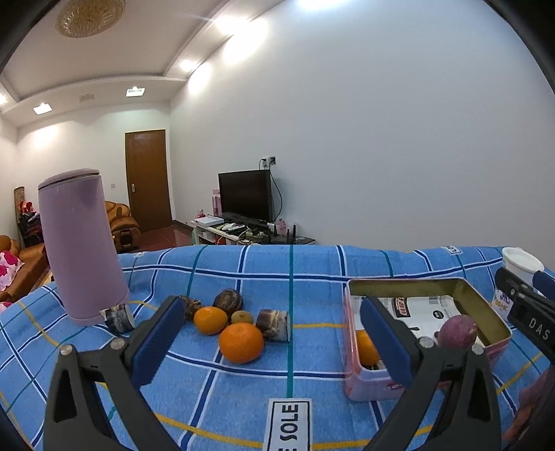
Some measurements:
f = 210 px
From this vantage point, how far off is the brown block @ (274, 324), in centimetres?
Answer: 21.8 cm
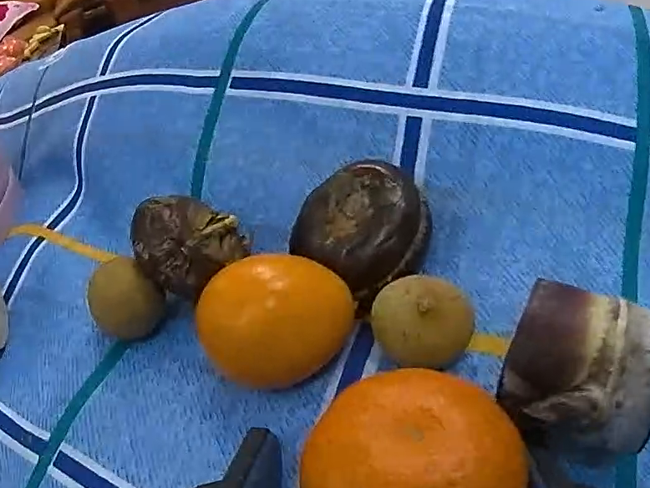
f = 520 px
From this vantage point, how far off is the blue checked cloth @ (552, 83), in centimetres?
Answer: 15.8 cm
